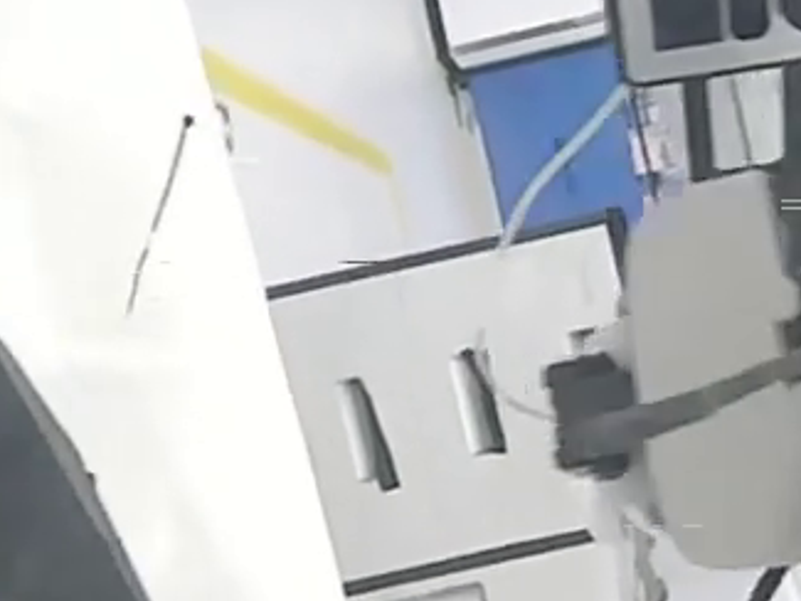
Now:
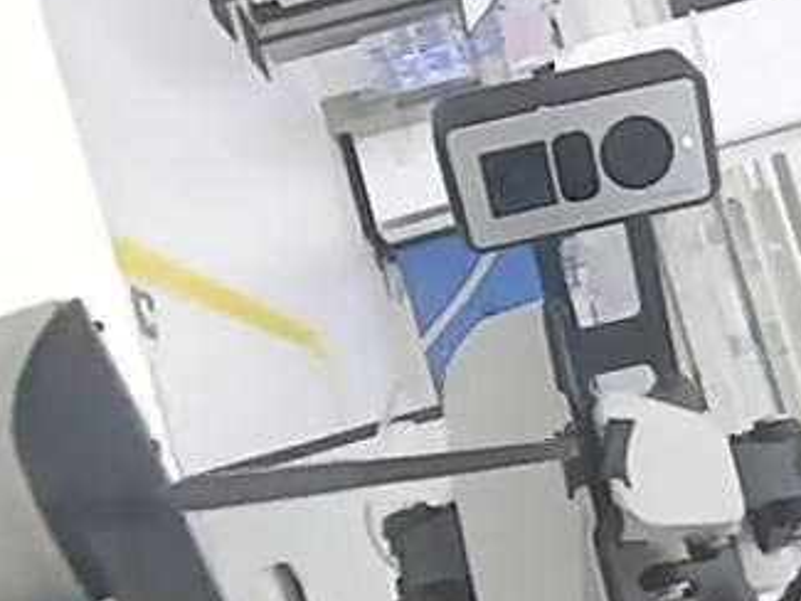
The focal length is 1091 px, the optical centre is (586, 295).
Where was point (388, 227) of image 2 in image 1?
[462, 52]
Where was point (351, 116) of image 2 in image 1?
out of view
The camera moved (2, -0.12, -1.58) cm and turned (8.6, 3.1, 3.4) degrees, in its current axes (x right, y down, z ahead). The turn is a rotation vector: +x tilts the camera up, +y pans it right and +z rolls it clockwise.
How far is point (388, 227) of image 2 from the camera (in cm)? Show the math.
Match in image 1: (462, 52)
Lens distortion: small
With the camera's turn undone = (462, 52) rotated by (-8.6, -3.1, -3.4) degrees = (396, 228)
Parallax in x = 396 - 388 = 8 px, too small to triangulate
Estimated depth ≈ 469.4 cm
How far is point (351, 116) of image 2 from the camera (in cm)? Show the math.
Match in image 1: out of view, so can't triangulate
Estimated depth ≈ 458.0 cm
